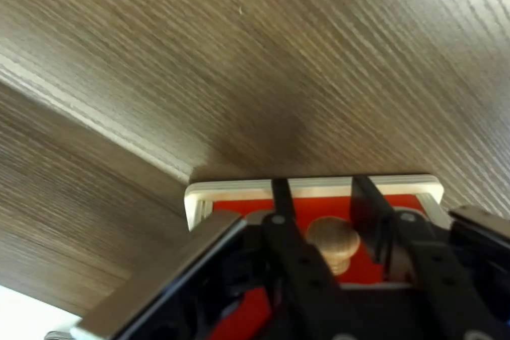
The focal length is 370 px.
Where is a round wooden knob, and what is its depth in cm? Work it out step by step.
Position in the image: (333, 234)
Endpoints: (317, 218), (349, 258)
Size in the image = sqrt((349 - 317)^2 + (258 - 218)^2) = 51 px
Actual size ≈ 2.4 cm
Distance = focal length * actual size / size in the image = 370 * 2.4 / 51 = 17.4 cm
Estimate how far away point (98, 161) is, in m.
0.210
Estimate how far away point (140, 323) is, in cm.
8.2
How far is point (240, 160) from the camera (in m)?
0.213
